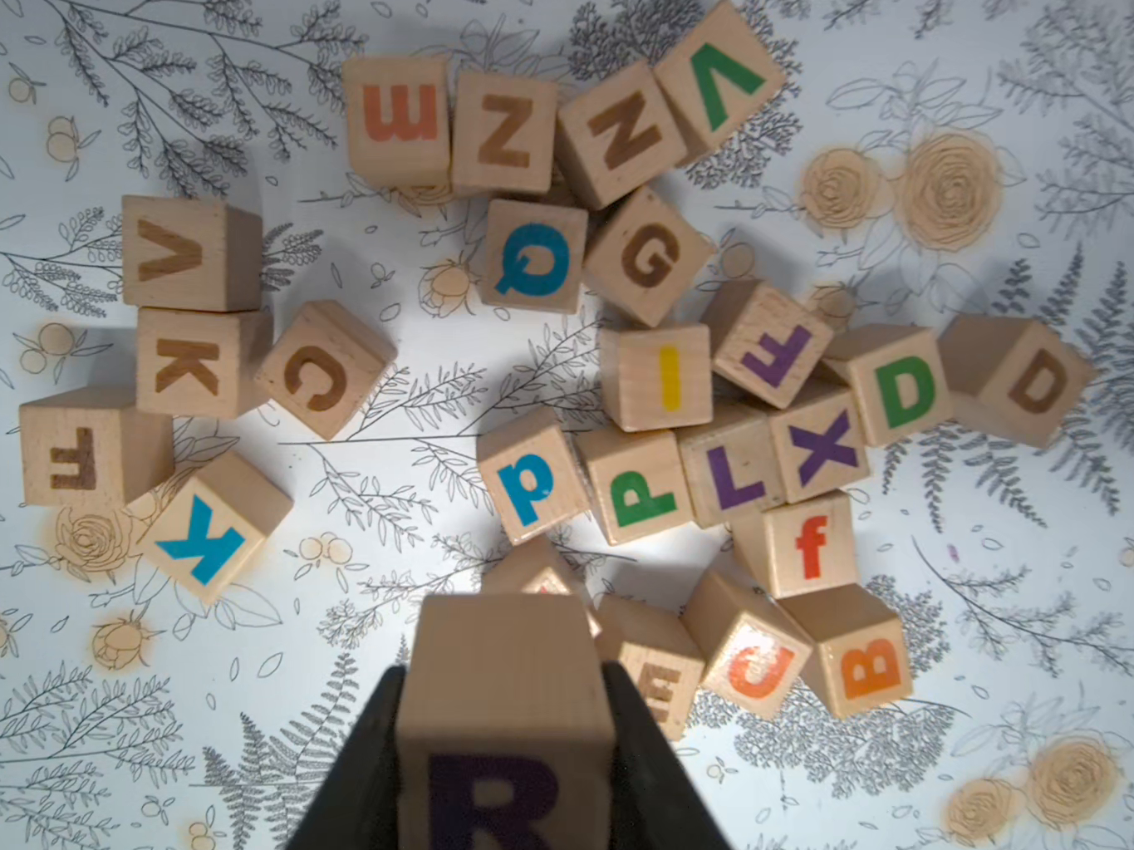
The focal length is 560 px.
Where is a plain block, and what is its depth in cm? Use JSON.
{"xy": [202, 351], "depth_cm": 16.9}
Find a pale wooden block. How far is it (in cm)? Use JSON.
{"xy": [96, 448], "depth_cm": 17.1}
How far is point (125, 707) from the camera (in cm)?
21.3
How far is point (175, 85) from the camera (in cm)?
18.7
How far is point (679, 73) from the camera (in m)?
0.165
